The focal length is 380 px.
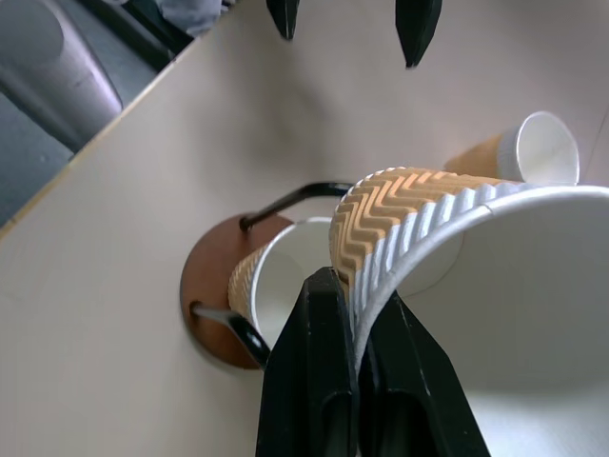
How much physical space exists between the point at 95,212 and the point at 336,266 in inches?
7.81

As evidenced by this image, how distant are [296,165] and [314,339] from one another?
0.778 ft

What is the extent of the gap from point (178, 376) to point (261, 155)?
16.2 centimetres

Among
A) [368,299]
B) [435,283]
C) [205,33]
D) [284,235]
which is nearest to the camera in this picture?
[368,299]

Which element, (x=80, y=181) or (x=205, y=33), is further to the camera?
(x=205, y=33)

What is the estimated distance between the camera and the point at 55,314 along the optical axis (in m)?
0.216

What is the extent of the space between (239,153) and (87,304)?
0.138 meters

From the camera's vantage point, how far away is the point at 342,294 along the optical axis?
7.1 cm

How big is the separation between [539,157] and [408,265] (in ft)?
0.981

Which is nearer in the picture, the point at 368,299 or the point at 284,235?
the point at 368,299

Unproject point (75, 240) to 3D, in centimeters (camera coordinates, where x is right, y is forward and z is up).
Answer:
(-13.5, 22.4, -0.7)

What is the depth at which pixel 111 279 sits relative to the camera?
0.753ft

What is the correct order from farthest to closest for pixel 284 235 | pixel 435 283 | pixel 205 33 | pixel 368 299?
pixel 205 33, pixel 284 235, pixel 435 283, pixel 368 299

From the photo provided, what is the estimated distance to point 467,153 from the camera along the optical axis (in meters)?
0.312

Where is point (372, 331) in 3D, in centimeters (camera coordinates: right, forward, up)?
(1.2, 6.4, -1.8)

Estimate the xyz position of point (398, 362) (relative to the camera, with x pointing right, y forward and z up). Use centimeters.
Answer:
(1.6, 6.0, -2.2)

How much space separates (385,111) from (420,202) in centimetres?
28.5

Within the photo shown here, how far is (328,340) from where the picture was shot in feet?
0.203

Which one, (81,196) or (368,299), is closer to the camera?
(368,299)

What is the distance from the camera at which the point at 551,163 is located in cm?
29.5

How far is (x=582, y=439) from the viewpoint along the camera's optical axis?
0.096 meters

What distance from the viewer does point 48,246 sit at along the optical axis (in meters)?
0.218

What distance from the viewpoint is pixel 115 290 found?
0.230m
